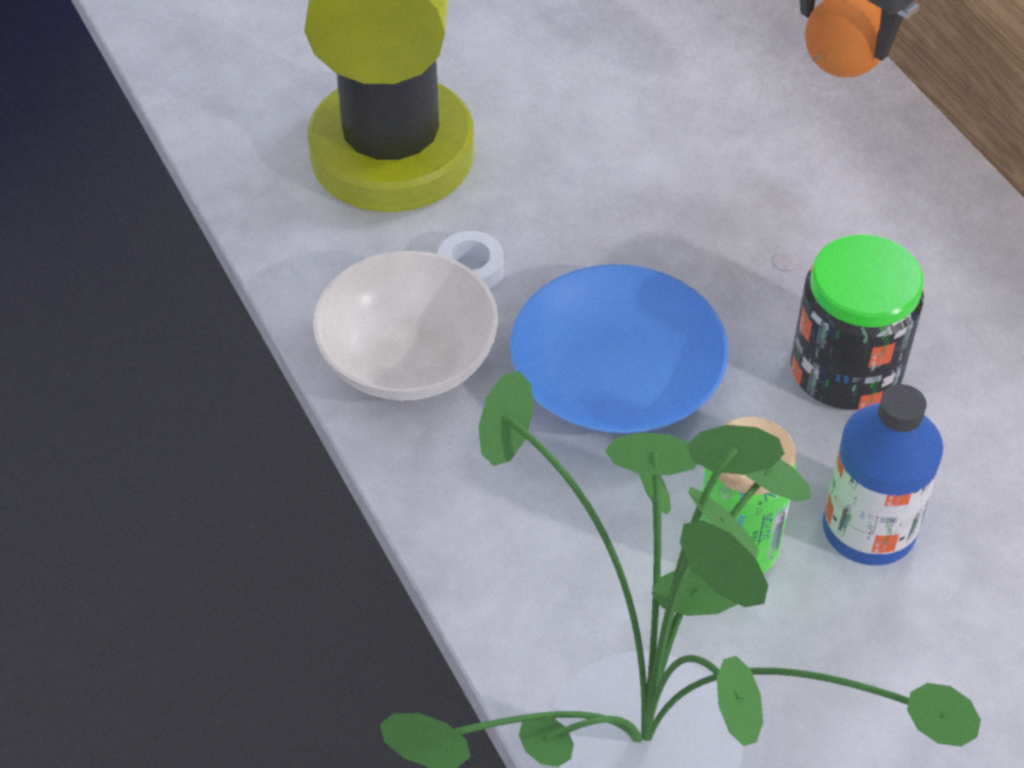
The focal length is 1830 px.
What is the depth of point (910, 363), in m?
1.412
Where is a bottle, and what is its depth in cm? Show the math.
Pixel: (883, 478)
Opposite edges: (836, 459), (931, 488)
Size in pixels = √((931 − 836)² + (488 − 459)²) = 99 px
Actual size ≈ 6.6 cm
Distance = focal length × actual size ÷ size in pixels = 1830 × 6.6 ÷ 99 = 122.0 cm
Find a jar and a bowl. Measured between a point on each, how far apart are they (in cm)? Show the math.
Jar: pixel (857, 321), depth ≈ 130.3 cm
Bowl: pixel (619, 348), depth ≈ 141.6 cm
Difference across the image ≈ 16.4 cm
Depth difference = 141.6 − 130.3 = 11.3 cm
Straight-line distance = √(difference across the image² + depth difference²) = √(16.4² + 11.3²) = 19.9 cm
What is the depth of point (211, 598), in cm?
207.8
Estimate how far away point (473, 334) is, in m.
1.411
